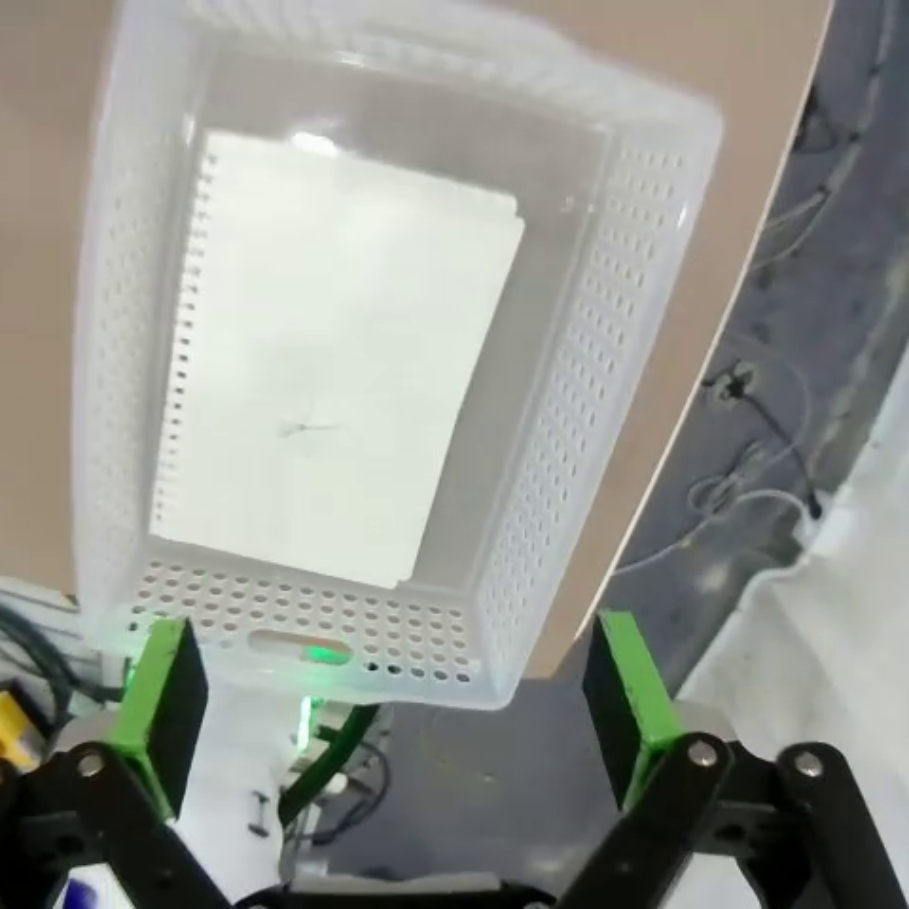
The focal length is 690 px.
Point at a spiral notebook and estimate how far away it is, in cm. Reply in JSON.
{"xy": [343, 279], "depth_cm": 29.9}
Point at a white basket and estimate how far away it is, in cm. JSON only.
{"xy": [478, 95], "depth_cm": 26.6}
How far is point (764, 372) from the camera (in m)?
1.314
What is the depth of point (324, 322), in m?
0.307
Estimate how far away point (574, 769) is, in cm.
177.2
